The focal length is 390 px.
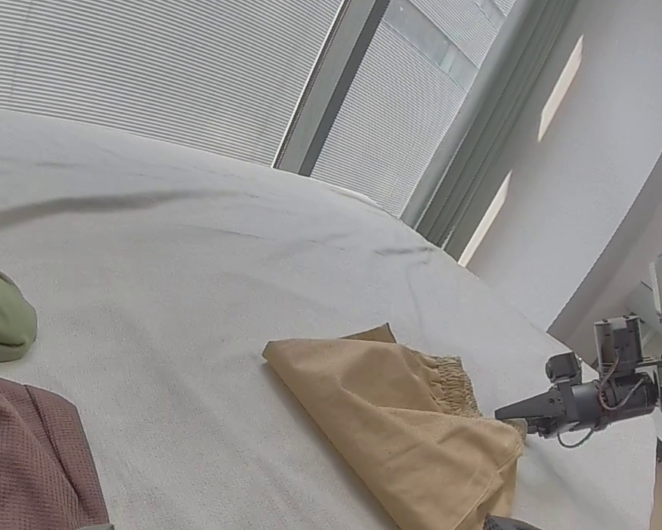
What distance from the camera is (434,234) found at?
7.013 ft

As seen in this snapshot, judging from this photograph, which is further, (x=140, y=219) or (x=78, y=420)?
(x=140, y=219)

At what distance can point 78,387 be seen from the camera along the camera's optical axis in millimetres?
246

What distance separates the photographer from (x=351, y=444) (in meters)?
0.299

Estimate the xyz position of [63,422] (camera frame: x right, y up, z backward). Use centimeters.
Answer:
(-17.5, -9.8, -20.6)

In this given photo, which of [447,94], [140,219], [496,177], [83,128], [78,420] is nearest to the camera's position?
[78,420]

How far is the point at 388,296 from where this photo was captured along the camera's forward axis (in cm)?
71.5

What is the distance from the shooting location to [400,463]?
0.284 meters

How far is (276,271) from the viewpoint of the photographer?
1.926 feet

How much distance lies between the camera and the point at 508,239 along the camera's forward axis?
2.133 m

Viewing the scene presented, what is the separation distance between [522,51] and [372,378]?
2091 mm

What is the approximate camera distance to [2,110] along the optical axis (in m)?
0.778

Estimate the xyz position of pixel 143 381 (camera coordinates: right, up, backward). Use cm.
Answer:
(-15.1, -9.1, -28.5)

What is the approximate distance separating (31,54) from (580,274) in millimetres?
2412

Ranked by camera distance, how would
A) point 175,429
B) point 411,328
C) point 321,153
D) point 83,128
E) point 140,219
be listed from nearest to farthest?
point 175,429, point 140,219, point 411,328, point 83,128, point 321,153

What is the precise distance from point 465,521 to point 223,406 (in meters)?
0.218

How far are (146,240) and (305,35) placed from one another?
126.1 cm

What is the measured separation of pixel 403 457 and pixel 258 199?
2.401 feet

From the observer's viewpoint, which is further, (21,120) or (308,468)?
(21,120)

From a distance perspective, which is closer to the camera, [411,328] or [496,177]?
[411,328]

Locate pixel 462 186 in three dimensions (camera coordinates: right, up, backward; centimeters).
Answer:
(69.6, 42.7, -206.6)

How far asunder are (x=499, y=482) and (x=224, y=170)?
3.299 feet

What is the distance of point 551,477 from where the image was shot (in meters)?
0.427
